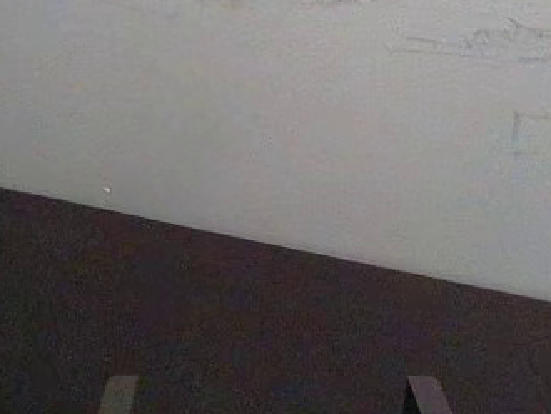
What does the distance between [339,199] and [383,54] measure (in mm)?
100

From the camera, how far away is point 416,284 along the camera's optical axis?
1.364 ft

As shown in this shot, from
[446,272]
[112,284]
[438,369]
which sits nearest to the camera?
[438,369]

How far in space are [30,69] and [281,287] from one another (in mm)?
224

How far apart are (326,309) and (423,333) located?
0.056 meters

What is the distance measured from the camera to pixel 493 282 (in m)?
0.437

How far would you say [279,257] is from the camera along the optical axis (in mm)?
426

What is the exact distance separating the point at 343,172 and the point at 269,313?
0.104m

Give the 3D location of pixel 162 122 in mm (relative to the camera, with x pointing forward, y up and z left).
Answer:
(433, 56, 75)

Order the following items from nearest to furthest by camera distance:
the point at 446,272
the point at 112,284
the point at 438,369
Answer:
the point at 438,369
the point at 112,284
the point at 446,272

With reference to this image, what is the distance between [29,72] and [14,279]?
0.147 m

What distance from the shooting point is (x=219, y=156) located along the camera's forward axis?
0.436 meters

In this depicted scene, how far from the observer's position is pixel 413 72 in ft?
1.257

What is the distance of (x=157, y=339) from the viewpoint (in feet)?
1.158

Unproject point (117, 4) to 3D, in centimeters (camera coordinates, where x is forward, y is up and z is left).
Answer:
(40.2, 12.7, 9.8)

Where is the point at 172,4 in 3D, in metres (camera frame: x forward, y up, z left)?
(0.394, 0.124, 0.063)

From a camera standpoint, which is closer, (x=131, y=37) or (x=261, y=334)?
(x=261, y=334)

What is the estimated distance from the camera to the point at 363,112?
0.401 m

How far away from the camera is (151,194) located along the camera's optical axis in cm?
46.1

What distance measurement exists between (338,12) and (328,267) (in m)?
0.157

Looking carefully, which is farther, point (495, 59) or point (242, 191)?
point (242, 191)

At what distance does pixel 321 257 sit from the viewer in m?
0.430
